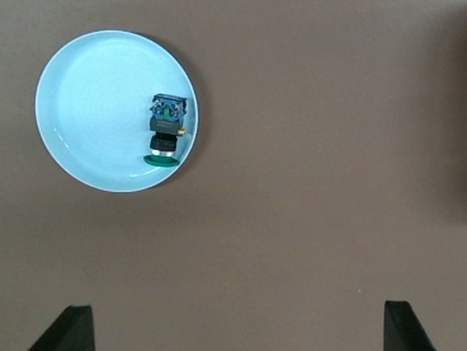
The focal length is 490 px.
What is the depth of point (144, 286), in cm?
61.6
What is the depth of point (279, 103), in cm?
56.5
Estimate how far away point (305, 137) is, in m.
0.572
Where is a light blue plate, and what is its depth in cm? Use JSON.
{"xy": [98, 85], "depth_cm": 56.7}
